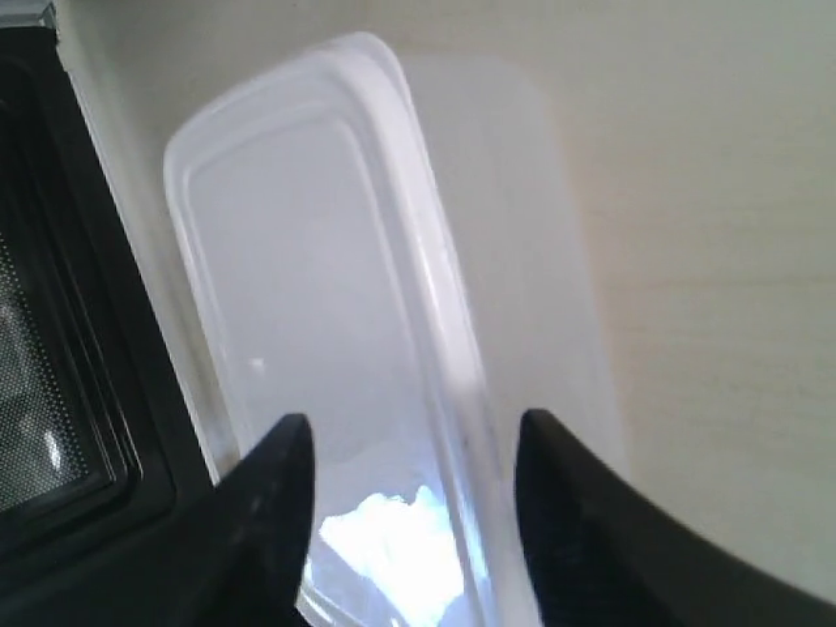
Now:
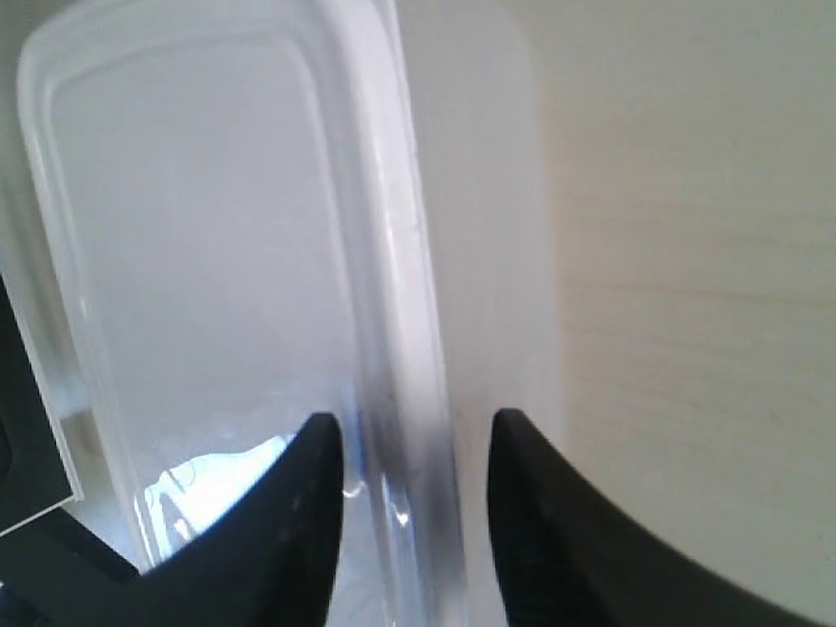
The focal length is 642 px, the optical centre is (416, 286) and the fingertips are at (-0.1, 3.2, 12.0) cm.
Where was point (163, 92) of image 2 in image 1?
[262, 168]
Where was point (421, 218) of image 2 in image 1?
[447, 238]
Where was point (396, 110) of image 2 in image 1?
[416, 157]
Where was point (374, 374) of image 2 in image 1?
[434, 391]
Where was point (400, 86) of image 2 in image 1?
[417, 139]
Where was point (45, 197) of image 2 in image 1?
[191, 268]
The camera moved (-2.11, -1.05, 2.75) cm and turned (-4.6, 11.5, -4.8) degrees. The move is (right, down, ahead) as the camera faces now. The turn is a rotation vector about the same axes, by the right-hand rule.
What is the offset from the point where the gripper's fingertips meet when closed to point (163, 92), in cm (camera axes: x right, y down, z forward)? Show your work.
Match in image 1: (262, 168)
Lens distortion: small
Without the rotation = (262, 168) rotated by (4.6, -11.5, 4.8) degrees = (126, 84)
Shift in x = 126 - 163 = -37 px
Pixels from centre = 126 - 416 = -290 px
Depth = (focal length * move right - pixels from centre * move ahead) / shift = (642 * (-2.11) - (-290) * 2.75) / (-37) = (-1354.62 - (-797.5)) / (-37) = -557.12 / (-37) = 15.1 cm
Right of the camera = (x - centre x) * depth / focal length = (163 - 416) * 15.1 / 642 = -6.0 cm
Down from the camera = (y - centre y) * depth / focal length = (92 - 286) * 15.1 / 642 = -4.6 cm
Offset = (right, down, depth) - fingertips = (-6.0, -4.6, 15.1) - (-0.1, 3.2, 12.0) = (-5.9, -7.8, 3.1) cm
Between the fingers? no
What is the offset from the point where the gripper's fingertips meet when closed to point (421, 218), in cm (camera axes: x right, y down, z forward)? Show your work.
Match in image 1: (447, 238)
Lens distortion: small
Without the rotation = (447, 238) rotated by (4.6, -11.5, 4.8) degrees = (323, 182)
Shift in x = 323 - 421 = -98 px
Pixels from centre = 323 - 416 = -93 px
Depth = (focal length * move right - pixels from centre * move ahead) / shift = (642 * (-2.11) - (-93) * 2.75) / (-98) = (-1354.62 - (-255.75)) / (-98) = -1098.87 / (-98) = 11.2 cm
Right of the camera = (x - centre x) * depth / focal length = (421 - 416) * 11.2 / 642 = 0.1 cm
Down from the camera = (y - centre y) * depth / focal length = (218 - 286) * 11.2 / 642 = -1.2 cm
Offset = (right, down, depth) - fingertips = (0.1, -1.2, 11.2) - (-0.1, 3.2, 12.0) = (0.2, -4.4, -0.8) cm
Between the fingers? no
